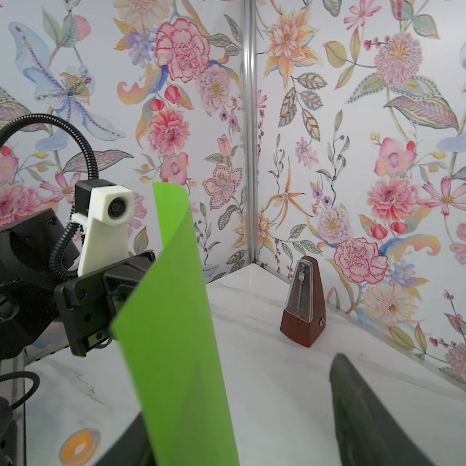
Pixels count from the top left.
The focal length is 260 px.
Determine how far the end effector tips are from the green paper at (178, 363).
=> I'd put it at 3.7 cm.
